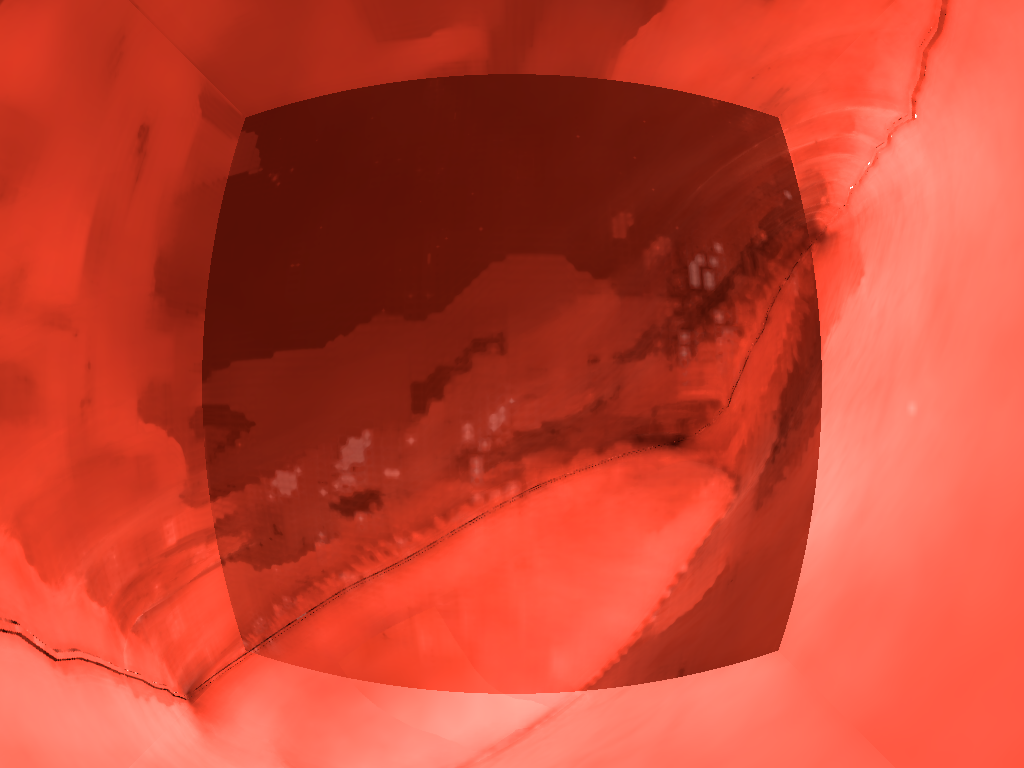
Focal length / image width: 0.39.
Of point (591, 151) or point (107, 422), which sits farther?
point (591, 151)

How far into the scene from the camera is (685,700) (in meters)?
0.101

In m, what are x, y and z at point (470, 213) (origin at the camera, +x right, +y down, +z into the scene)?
(-0.015, -0.063, 0.136)

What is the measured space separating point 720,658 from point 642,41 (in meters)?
0.219

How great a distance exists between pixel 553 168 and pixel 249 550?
297 mm

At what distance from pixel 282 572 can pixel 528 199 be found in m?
0.344

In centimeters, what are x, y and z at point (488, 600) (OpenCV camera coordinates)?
(-2.5, 22.8, 37.3)

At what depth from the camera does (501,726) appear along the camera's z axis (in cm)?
21.6

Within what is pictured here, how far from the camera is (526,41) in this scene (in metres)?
0.077

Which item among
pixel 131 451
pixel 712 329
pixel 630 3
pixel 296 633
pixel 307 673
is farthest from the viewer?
pixel 712 329

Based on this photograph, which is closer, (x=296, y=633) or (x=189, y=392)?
(x=189, y=392)

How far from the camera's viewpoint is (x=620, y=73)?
97 millimetres

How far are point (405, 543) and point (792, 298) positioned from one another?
2.309 feet

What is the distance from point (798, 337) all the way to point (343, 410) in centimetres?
64.9

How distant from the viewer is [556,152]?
12.6cm

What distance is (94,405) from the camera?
67 millimetres

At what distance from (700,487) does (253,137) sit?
0.690 m

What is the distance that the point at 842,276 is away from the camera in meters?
0.373

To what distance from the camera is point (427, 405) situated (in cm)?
25.2

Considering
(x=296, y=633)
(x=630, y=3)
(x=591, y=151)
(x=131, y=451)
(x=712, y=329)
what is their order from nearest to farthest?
(x=630, y=3) < (x=131, y=451) < (x=591, y=151) < (x=296, y=633) < (x=712, y=329)

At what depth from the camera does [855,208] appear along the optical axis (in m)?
0.307

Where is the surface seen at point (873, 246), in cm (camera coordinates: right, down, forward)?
(33.8, -12.8, 24.2)

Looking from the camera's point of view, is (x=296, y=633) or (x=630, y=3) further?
(x=296, y=633)
